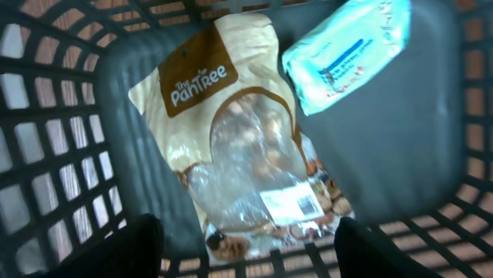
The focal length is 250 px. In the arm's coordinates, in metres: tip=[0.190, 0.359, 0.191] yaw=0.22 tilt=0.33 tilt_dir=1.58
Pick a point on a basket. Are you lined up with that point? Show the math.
Basket: pixel (45, 116)
Going straight down, the gripper lands at: (236, 161)
Offset right in the picture ≈ -0.134 m
Offset up in the picture ≈ 0.037 m
Picture right, in the arm's axes = (cos(yaw), sin(yaw)) = (cos(0.22), sin(0.22)) = (0.976, 0.218)
Picture up, in the arm's axes = (-sin(yaw), cos(yaw)) = (-0.218, 0.976)
Move = offset right · picture right + offset up · picture up = -0.134 · (0.976, 0.218) + 0.037 · (-0.218, 0.976) = (-0.139, 0.007) m
Goal = tip + move = (0.190, 0.359) + (-0.139, 0.007) = (0.051, 0.366) m
Length of the move = √((-0.139)² + 0.007²) = 0.139 m
Lined up (within 0.02 m)? 0.139 ≥ 0.02, so no
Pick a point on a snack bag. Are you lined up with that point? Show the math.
Snack bag: pixel (230, 131)
Going straight down, the gripper lands at: (236, 161)
Offset right in the picture ≈ -0.005 m
Offset up in the picture ≈ 0.025 m
Picture right, in the arm's axes = (cos(yaw), sin(yaw)) = (cos(0.22), sin(0.22)) = (0.976, 0.218)
Picture up, in the arm's axes = (-sin(yaw), cos(yaw)) = (-0.218, 0.976)
Move = offset right · picture right + offset up · picture up = -0.005 · (0.976, 0.218) + 0.025 · (-0.218, 0.976) = (-0.010, 0.023) m
Goal = tip + move = (0.190, 0.359) + (-0.010, 0.023) = (0.180, 0.382) m
Length of the move = √((-0.010)² + 0.023²) = 0.025 m
Lined up (within 0.02 m)? 0.025 ≥ 0.02, so no
